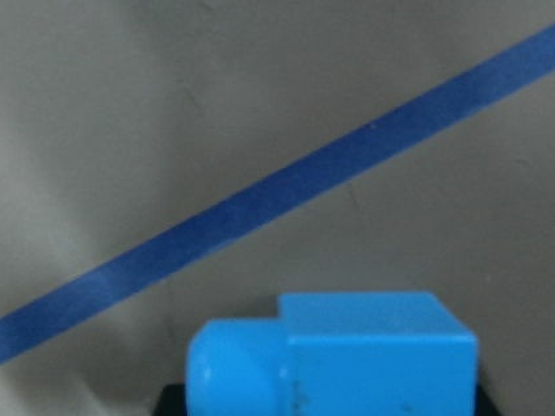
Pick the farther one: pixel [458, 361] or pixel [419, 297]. pixel [419, 297]
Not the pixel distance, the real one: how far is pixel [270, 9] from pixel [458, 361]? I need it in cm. 8.6
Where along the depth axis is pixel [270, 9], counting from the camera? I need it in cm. 13.9
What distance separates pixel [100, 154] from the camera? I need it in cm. 14.2
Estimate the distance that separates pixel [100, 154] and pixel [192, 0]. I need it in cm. 4.1
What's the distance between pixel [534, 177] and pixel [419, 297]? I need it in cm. 4.1
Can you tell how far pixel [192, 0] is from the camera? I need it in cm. 13.8
